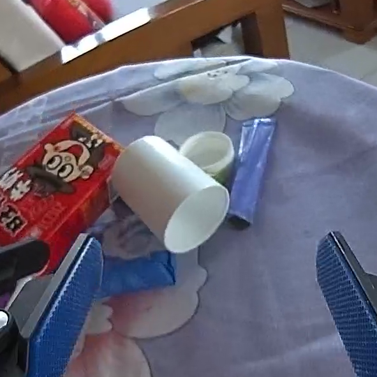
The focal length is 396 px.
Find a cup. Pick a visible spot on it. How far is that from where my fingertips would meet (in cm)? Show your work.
Where the fingertips would meet: pixel (208, 257), depth ≈ 12.9 cm
Cup: pixel (170, 191), depth ≈ 18.0 cm
Ahead = object depth - fingertip depth = 18.0 - 12.9 = 5.1 cm
Right of the fingertips ≈ -1.7 cm
Down from the fingertips ≈ -1.7 cm
Total distance = √(ahead² + right² + down²) = √(5.1² + (-1.7)² + (-1.7)²) = 5.6 cm
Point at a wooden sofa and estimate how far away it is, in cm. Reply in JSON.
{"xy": [152, 25], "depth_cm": 93.2}
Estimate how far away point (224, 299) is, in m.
0.186
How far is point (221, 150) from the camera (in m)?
0.256
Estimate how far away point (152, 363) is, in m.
0.168
